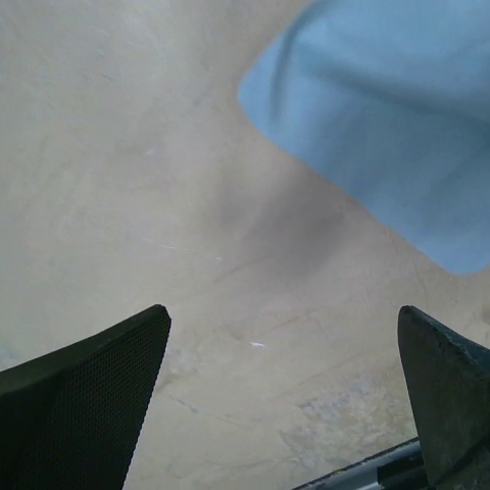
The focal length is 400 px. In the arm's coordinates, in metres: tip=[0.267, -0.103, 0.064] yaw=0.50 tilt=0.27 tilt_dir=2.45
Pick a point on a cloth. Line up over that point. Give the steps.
Cloth: pixel (453, 123)
Where the gripper would land: (297, 244)
Gap right in the image ~ 0.060 m
Gap up in the image ~ 0.060 m
Image right, in the arm's axes = (cos(yaw), sin(yaw)) = (cos(0.50), sin(0.50)) = (0.878, 0.479)
Image up, in the arm's axes = (-sin(yaw), cos(yaw)) = (-0.479, 0.878)
Move = gap right * image right + gap up * image up = 0.060 * (0.878, 0.479) + 0.060 * (-0.479, 0.878) = (0.024, 0.081) m
New position = tip + move = (0.267, -0.103) + (0.024, 0.081) = (0.291, -0.022) m
Distance to move = sqrt(0.024**2 + 0.081**2) = 0.084 m
Lined up to begin with (within 0.02 m)? 0.084 >= 0.02, so no
